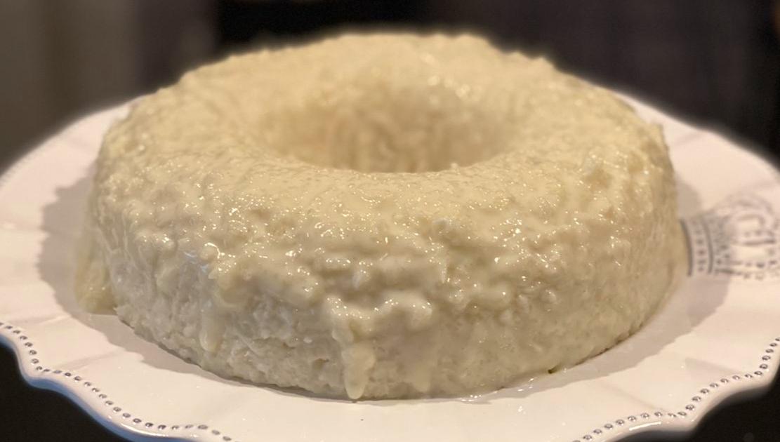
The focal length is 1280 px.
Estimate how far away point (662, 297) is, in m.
0.558
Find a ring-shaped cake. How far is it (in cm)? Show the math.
Pixel: (381, 216)
Edges: (91, 216), (676, 216)
Span in pixels = 676 - 91 = 585 px
Actual span ≈ 23.5 cm
Depth = focal length · actual span / span in pixels = 1280 · 23.5 / 585 = 51.4 cm
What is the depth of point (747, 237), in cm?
59.7
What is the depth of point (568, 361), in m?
0.513
